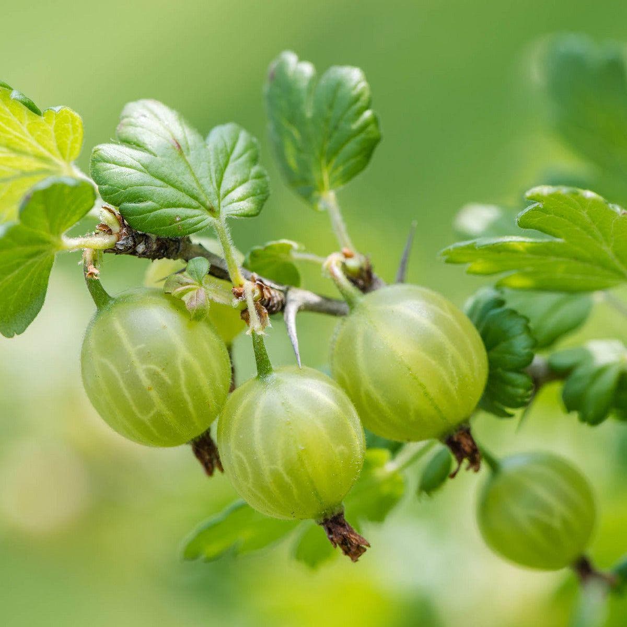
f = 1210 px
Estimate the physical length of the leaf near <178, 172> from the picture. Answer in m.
0.021 m
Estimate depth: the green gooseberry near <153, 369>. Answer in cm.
13.7 cm
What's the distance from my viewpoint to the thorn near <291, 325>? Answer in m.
0.142 m
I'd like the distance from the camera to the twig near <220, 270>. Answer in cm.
14.9 cm
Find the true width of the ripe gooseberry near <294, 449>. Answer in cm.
1.6 cm
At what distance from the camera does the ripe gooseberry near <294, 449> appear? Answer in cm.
13.4 cm
